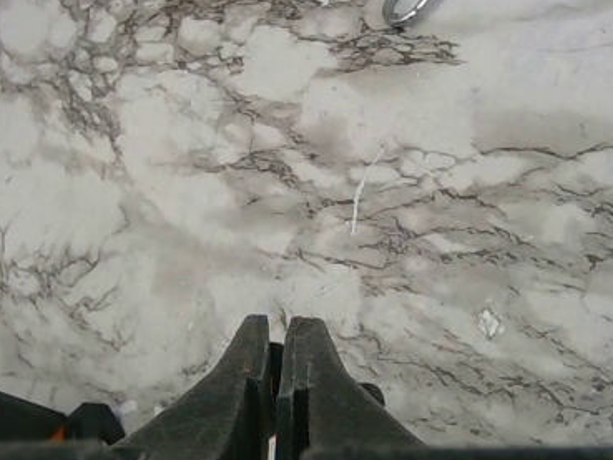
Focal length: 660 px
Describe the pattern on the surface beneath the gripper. It has a marble-like pattern with dark, branching veins on a pale background.
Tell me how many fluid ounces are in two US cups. Two US cups contain 16 US fluid ounces.
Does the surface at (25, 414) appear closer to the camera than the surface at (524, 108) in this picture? nope
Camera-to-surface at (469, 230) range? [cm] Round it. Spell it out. twenty-six centimetres
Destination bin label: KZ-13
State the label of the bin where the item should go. The item should go in the bin labelled KZ-13.
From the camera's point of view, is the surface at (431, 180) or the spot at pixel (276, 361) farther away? the surface at (431, 180)
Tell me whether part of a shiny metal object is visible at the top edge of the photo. Yes, a curved metal piece is visible.
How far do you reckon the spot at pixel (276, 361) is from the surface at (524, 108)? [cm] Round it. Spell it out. nineteen centimetres
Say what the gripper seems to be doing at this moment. Hovering over a mostly bare surface
